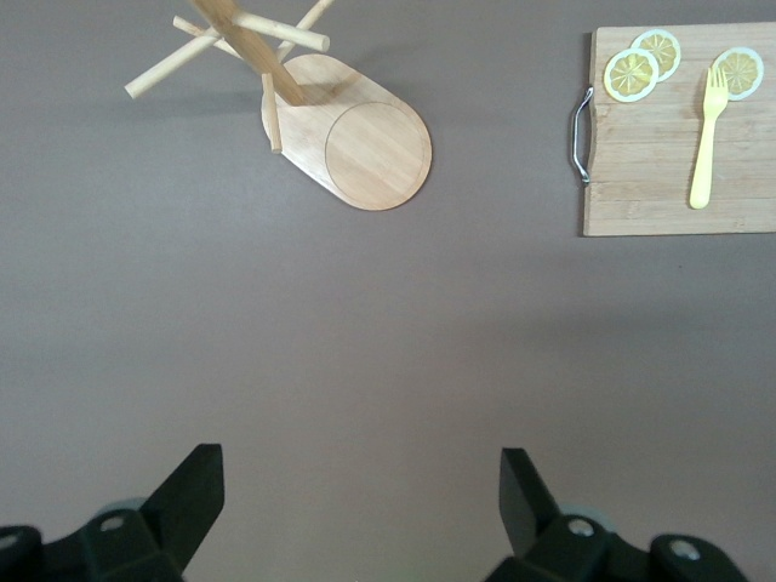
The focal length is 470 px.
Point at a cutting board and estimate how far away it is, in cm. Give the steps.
Pixel: (645, 140)
Endpoints: (679, 26), (679, 233)
Span in the image = 233 − 26 = 207 px
Physical span ≈ 23.7 cm
Distance = focal length × physical span / span in the image = 470 × 23.7 / 207 = 53.8 cm
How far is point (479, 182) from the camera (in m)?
0.582
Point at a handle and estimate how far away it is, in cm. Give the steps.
Pixel: (701, 178)
Endpoints: (698, 209), (708, 119)
Span in the image = √((708 − 698)² + (209 − 119)²) = 91 px
Physical span ≈ 10.4 cm
Distance = focal length × physical span / span in the image = 470 × 10.4 / 91 = 53.7 cm
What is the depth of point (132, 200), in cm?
58.9
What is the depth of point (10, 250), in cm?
60.0
